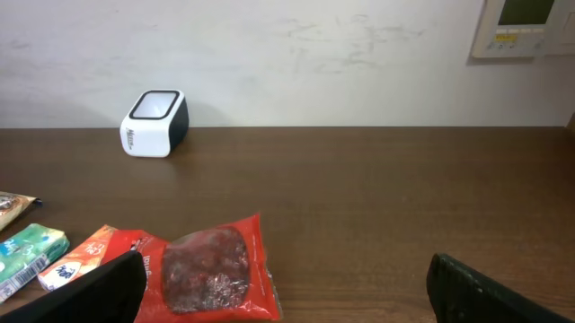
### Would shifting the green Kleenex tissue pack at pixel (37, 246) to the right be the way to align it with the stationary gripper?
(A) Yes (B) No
A

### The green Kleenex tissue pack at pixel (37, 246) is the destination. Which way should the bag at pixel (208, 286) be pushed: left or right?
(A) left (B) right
A

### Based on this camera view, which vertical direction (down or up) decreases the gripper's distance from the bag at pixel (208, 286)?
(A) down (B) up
A

